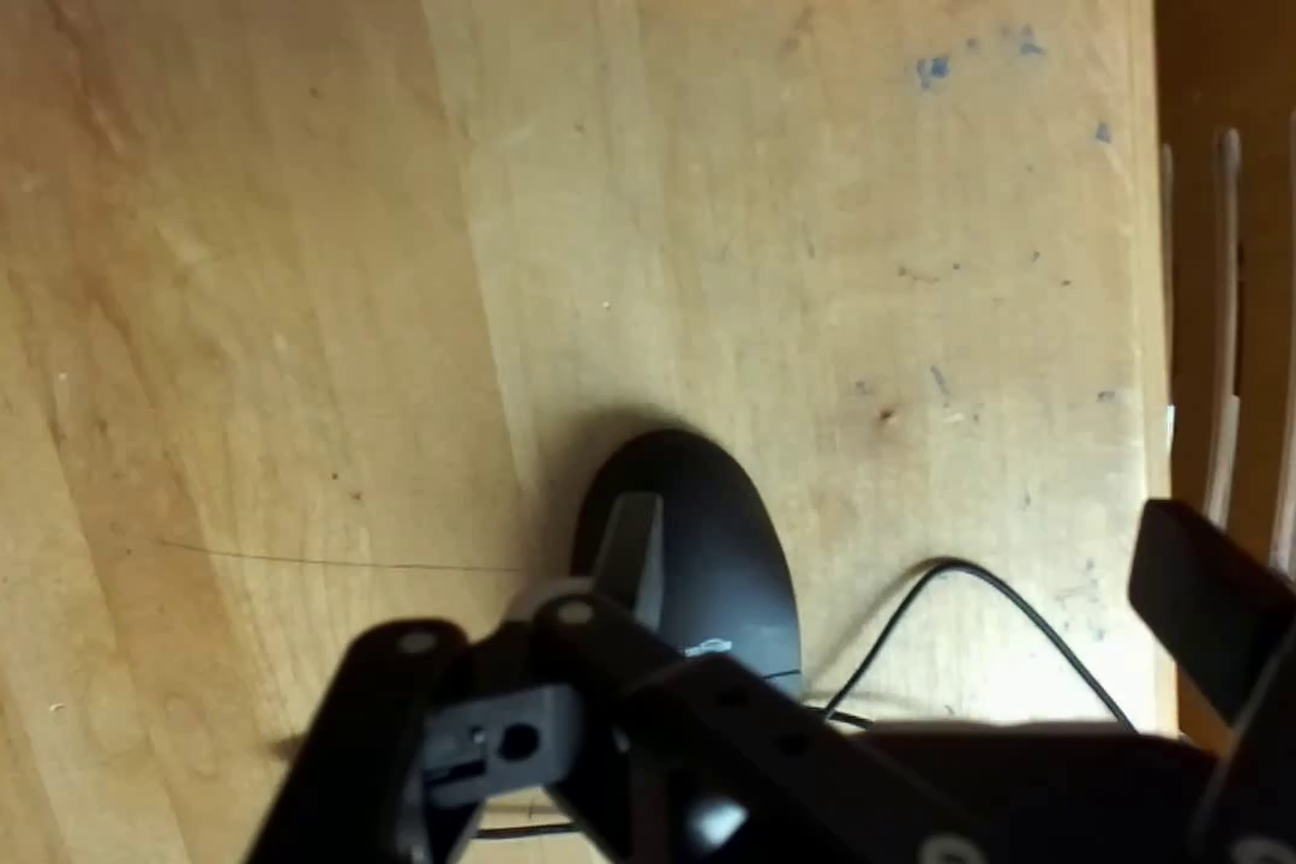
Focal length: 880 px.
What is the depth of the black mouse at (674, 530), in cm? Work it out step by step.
True size ~ 6.6 cm
Edges: (597, 473), (798, 622)
Size in the image = sqrt((798 - 597)**2 + (622 - 473)**2) = 250 px
Distance = focal length * true size / size in the image = 880 * 6.6 / 250 = 23.2 cm
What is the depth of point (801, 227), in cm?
23.4
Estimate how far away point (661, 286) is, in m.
0.233
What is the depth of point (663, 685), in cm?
9.4
